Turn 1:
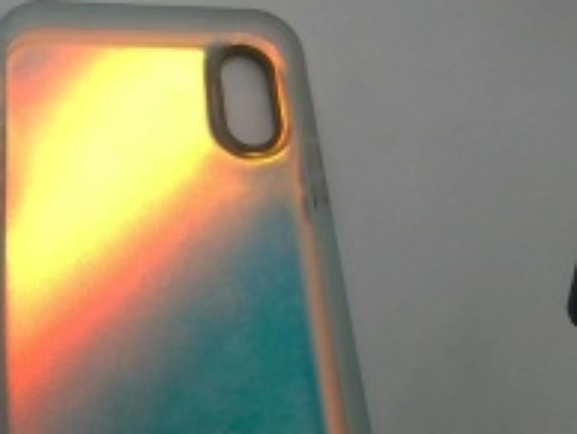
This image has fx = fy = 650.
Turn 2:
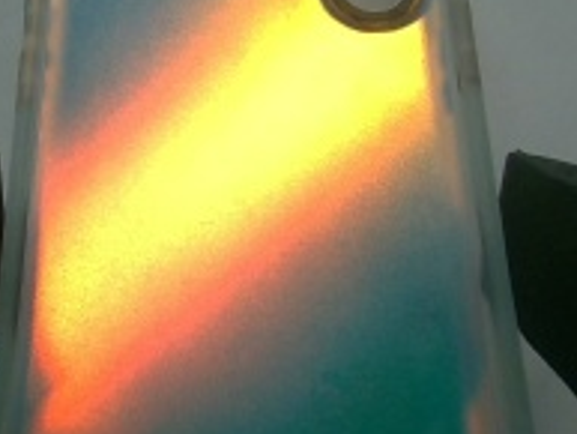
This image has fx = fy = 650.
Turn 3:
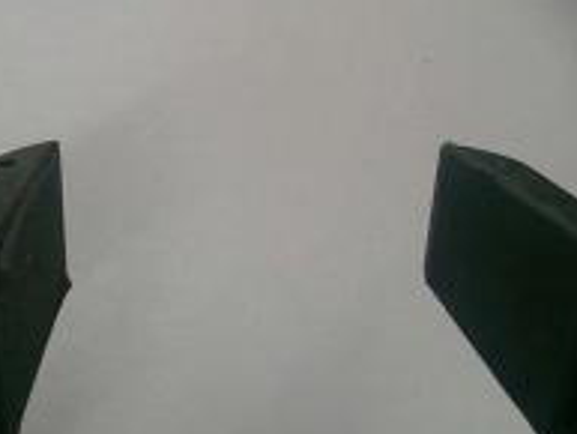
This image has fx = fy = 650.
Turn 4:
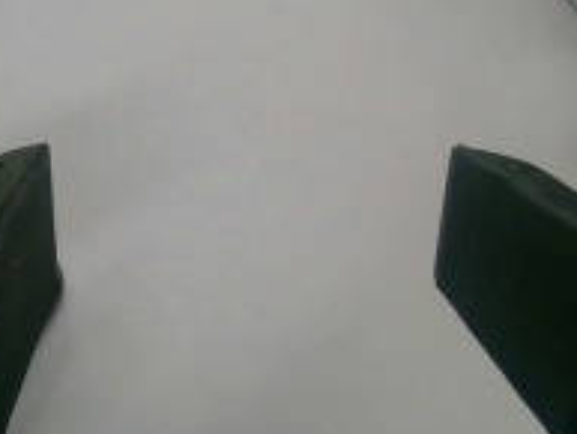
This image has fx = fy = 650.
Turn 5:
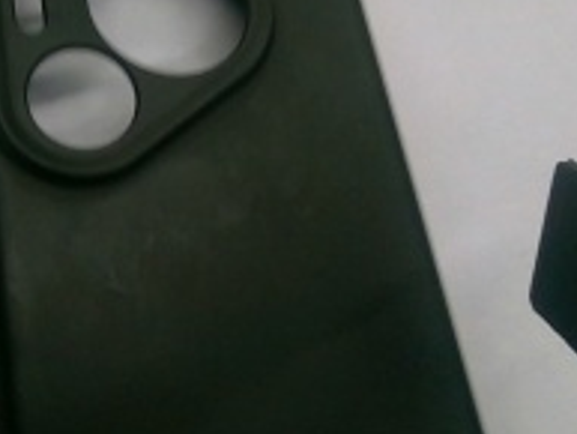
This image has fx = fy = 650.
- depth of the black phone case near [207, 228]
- 3.7 inches.
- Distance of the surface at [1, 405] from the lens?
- Close to 3.3 inches.
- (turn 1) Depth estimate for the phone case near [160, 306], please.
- The phone case near [160, 306] sits about 5.4 inches away.
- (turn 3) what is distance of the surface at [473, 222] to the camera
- Depth: 3.9 inches.
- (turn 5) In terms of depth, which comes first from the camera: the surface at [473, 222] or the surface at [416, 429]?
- Should be the surface at [416, 429].
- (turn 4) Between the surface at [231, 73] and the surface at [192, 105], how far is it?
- 0.8 inches
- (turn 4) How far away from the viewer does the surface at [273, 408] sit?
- Roughly 6.9 inches.
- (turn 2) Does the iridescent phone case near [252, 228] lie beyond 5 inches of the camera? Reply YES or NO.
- NO
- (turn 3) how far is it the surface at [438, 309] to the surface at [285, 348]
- Straight line: 2.3 inches.
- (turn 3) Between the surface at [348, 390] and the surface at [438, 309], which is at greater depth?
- The surface at [438, 309] sits farther back.
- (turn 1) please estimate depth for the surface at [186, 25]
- The surface at [186, 25] sits about 6.5 inches away.
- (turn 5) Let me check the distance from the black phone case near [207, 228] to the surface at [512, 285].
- I get 2.9 inches.
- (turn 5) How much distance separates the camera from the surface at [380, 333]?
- About 4.5 inches.
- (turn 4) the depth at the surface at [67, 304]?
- Looks like 6.1 inches.
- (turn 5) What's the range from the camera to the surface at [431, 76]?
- Its depth is about 5.8 inches.
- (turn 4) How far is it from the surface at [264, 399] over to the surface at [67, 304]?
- 2.3 inches
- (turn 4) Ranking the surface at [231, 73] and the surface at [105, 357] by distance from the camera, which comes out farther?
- The more distant is the surface at [231, 73].
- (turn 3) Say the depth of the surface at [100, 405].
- Around 5.9 inches.
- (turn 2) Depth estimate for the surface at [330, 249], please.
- Somewhere near 3.4 inches.
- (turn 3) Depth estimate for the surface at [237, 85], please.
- Depth: 8.2 inches.
